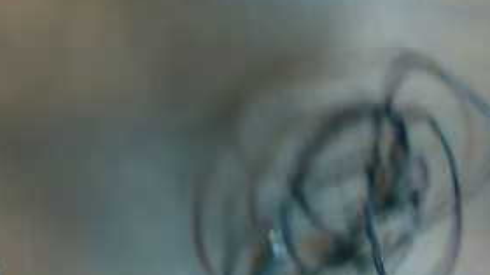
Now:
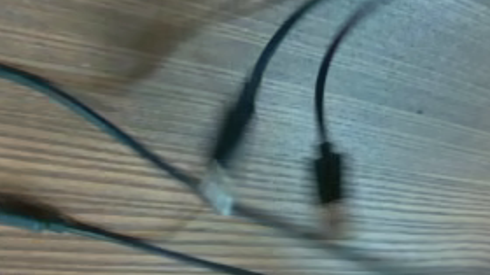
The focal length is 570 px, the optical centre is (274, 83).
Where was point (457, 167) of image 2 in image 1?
[438, 222]
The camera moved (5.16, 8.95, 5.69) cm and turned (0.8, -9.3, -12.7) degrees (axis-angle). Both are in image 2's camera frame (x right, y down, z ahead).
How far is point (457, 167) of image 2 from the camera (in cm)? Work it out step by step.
In image 1: (438, 222)
Lens distortion: small
Without the rotation = (438, 222) rotated by (-0.8, 9.3, 12.7) degrees = (505, 284)
Parallax in y = 284 − 167 = 117 px
Pixels from centre = 284 − 83 = 201 px
Depth = (focal length × move down − pixels from centre × move ahead) ÷ parallax = (570 × 8.95 − 201 × 5.69) ÷ 117 = (5101.5 − 1143.69) ÷ 117 = 3957.81 ÷ 117 = 33.8 cm
